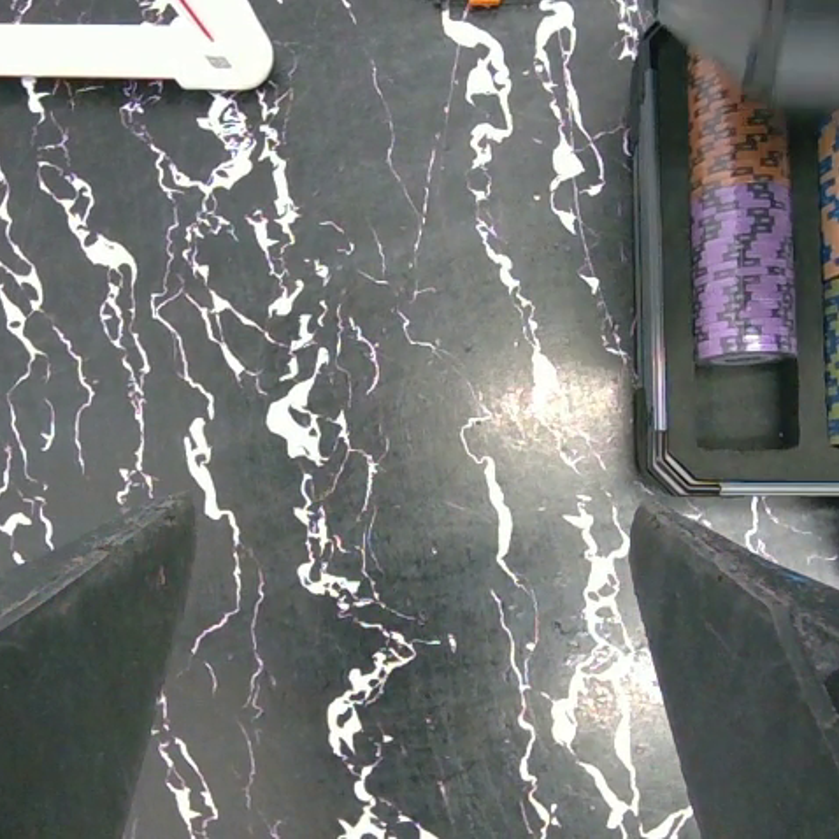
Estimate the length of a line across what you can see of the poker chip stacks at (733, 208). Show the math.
Physical span ~ 3.8 cm
Edges: (691, 210), (791, 207)
Span in the image = sqrt((791 - 691)**2 + (210 - 207)**2) = 100 px
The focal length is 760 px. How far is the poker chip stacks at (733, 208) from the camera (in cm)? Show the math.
Depth = focal length * physical span / span in the image = 760 * 3.8 / 100 = 28.9 cm
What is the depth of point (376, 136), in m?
0.392
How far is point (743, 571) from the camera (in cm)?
10.4
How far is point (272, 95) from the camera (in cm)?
40.1
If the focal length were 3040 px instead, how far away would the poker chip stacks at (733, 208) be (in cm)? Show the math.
Depth = focal length * physical span / span in the image = 3040 * 3.8 / 100 = 115.5 cm
